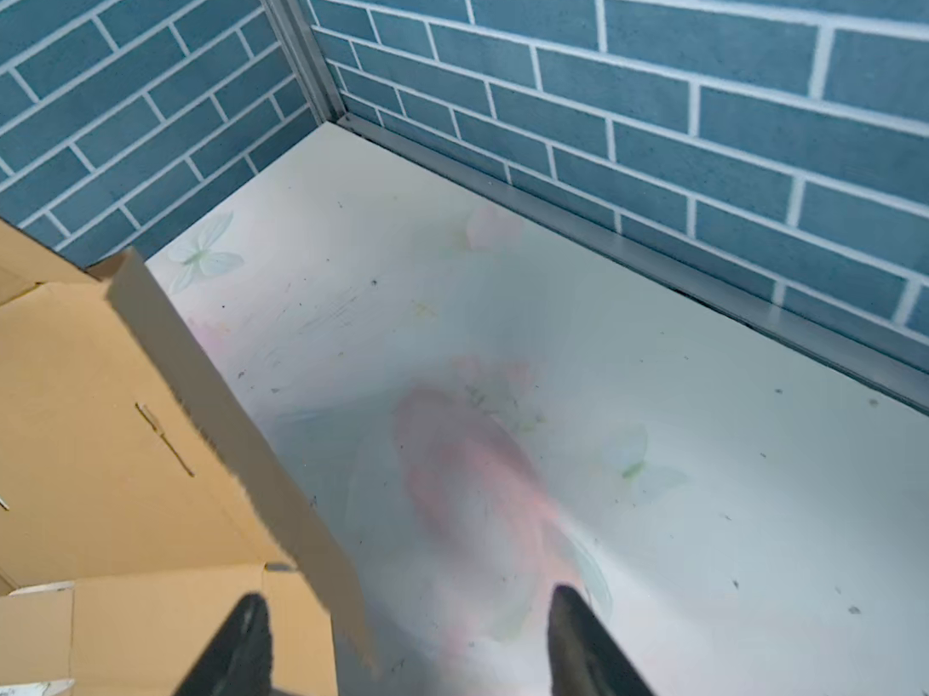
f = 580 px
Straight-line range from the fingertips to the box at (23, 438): 232 mm.
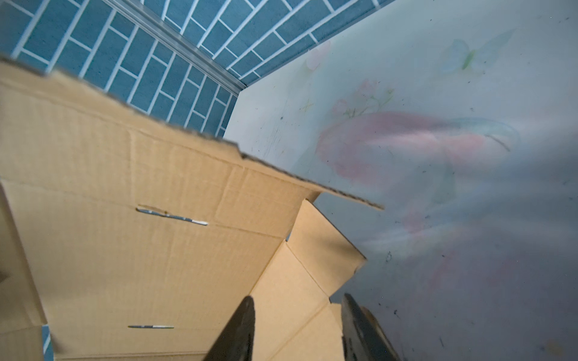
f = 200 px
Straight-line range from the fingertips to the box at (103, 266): 129 mm.
